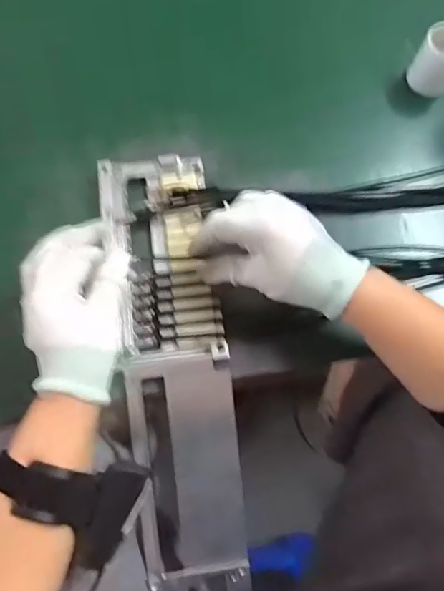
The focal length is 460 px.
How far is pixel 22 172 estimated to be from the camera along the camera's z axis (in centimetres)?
65.0

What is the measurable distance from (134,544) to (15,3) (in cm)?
65.5

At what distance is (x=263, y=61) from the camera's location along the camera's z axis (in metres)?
0.622

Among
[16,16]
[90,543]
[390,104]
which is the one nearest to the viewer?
[90,543]

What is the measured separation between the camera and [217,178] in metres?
0.685

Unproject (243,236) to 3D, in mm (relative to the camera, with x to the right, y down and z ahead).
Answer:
(16, -44, 346)

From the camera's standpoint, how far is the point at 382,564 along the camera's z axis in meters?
0.431

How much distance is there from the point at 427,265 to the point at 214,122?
1.271 ft

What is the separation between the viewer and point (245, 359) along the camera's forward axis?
15.60 inches

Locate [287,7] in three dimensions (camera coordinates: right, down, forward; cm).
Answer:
(8.3, -36.3, 58.3)

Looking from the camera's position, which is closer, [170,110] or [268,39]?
[268,39]

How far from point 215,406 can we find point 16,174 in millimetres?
468

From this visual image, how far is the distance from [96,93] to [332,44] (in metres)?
0.335

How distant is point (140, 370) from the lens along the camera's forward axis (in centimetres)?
37.8

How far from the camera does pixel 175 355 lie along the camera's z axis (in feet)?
1.261

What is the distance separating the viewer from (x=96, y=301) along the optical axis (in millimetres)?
345

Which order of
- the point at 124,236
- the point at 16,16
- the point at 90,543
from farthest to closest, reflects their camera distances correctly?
the point at 16,16 > the point at 124,236 > the point at 90,543

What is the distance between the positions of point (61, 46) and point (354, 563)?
2.379ft

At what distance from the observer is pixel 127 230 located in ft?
1.409

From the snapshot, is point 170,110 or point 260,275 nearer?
point 260,275

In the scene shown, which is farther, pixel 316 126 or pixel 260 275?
pixel 316 126

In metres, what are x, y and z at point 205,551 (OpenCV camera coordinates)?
(-0.014, 0.225, 0.398)

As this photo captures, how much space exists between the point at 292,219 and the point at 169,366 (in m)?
0.156
